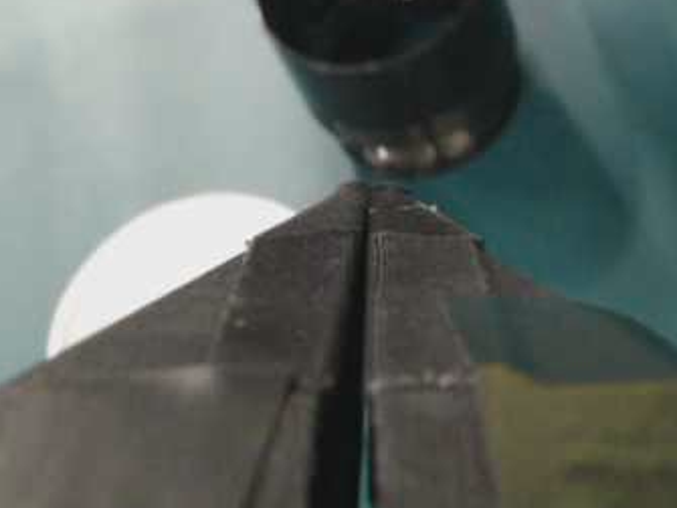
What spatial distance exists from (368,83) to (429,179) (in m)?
0.053

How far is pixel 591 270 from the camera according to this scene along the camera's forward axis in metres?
0.373

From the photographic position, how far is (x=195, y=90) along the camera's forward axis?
452mm

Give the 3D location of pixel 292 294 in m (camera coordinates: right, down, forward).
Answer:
(-0.003, 0.003, 0.088)

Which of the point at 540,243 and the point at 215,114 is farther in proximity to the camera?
the point at 215,114

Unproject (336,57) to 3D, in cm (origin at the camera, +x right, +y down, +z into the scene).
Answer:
(-0.1, -6.5, 42.0)

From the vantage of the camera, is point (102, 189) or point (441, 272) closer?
point (441, 272)

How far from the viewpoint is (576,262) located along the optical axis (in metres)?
0.375

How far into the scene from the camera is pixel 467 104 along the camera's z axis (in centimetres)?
38.3

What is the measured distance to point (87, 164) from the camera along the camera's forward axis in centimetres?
45.1

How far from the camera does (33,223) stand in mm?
446

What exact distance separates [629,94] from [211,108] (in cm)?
14.5

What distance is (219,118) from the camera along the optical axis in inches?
17.44

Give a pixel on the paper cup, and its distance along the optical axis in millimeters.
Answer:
(152,260), 343 millimeters

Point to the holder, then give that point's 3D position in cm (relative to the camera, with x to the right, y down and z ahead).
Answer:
(389, 27), at (1.7, -7.6, 42.2)

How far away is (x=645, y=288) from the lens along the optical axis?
365mm

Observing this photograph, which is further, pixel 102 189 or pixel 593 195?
pixel 102 189

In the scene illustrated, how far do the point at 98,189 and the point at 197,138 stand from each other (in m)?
0.039

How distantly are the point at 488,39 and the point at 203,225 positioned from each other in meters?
0.101
